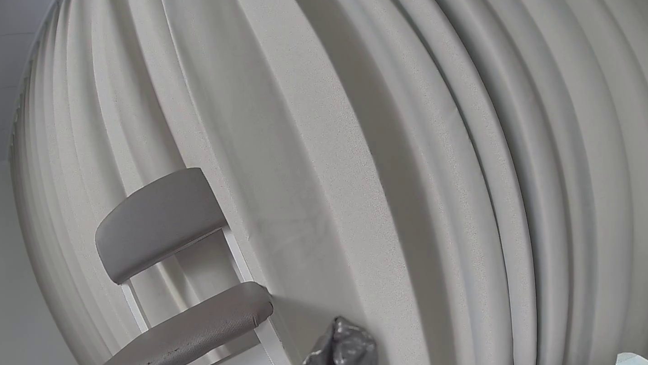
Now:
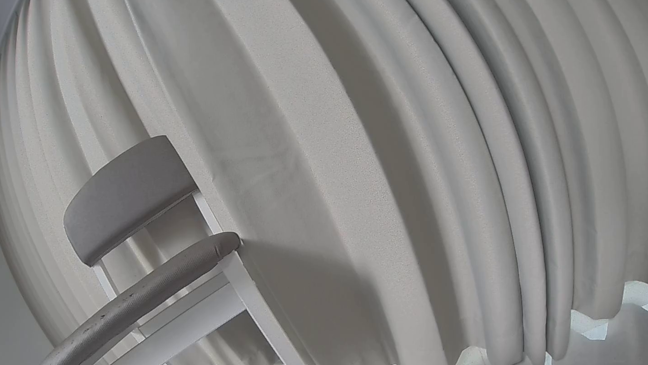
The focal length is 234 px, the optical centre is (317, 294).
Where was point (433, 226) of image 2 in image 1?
[442, 299]
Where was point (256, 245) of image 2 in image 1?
[283, 300]
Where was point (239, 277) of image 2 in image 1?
[269, 338]
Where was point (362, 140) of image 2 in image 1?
[389, 226]
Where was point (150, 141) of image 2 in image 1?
[185, 171]
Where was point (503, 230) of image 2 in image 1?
[503, 315]
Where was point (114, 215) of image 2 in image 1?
[146, 240]
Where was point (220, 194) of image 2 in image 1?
[254, 251]
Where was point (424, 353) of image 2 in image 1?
out of view
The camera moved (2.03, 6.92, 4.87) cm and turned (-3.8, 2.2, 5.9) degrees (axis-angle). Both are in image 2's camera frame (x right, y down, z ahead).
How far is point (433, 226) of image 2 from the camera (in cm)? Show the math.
Match in image 1: (442, 299)
Lens distortion: too large to triangulate
Depth ~ 34.9 cm
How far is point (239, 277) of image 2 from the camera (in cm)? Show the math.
Match in image 1: (269, 338)
Lens distortion: small
Corrected for the turn = (269, 338) rotated by (3.8, -2.2, -5.9) degrees = (264, 328)
Shift in y = 328 - 277 = 51 px
Pixels from centre = 328 - 294 = 34 px
Depth = (focal length * move down - pixels from centre * move ahead) / shift = (234 * 6.92 - 34 * 4.87) / 51 = (1619.28 - 165.58) / 51 = 1453.7 / 51 = 28.5 cm
